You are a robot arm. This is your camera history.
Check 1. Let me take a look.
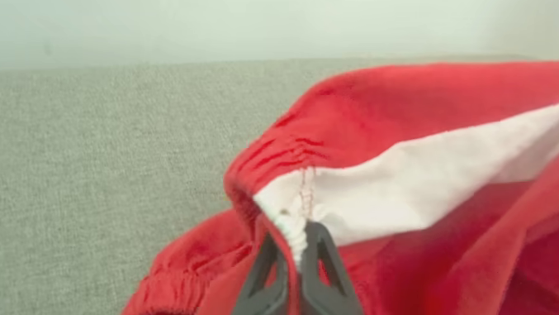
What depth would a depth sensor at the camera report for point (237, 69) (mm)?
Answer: 326 mm
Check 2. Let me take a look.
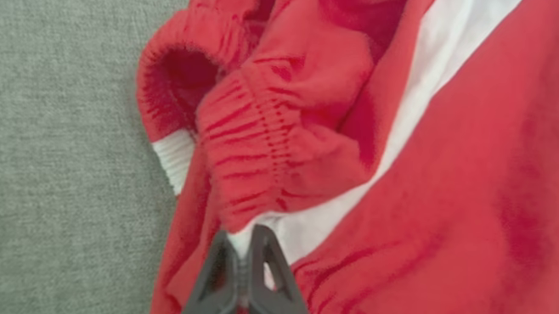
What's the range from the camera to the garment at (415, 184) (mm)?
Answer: 147 mm
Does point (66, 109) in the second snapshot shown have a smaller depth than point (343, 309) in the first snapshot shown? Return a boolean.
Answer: False
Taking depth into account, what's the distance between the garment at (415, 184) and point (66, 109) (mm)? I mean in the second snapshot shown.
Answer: 117 mm
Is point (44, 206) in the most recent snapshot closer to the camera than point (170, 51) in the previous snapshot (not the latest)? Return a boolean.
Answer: True
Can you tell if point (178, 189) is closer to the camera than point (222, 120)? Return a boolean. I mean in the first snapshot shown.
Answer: True
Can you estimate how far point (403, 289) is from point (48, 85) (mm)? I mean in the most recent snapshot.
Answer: 129 mm
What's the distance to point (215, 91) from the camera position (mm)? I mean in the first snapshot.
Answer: 294 mm
